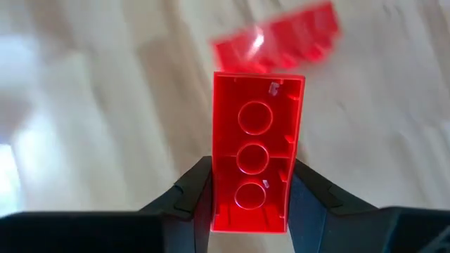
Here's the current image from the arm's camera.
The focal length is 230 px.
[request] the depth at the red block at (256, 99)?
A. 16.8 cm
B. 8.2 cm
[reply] B
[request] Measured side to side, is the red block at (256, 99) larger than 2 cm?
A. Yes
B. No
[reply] A
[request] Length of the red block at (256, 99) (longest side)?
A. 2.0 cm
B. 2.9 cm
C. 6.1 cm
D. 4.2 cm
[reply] C
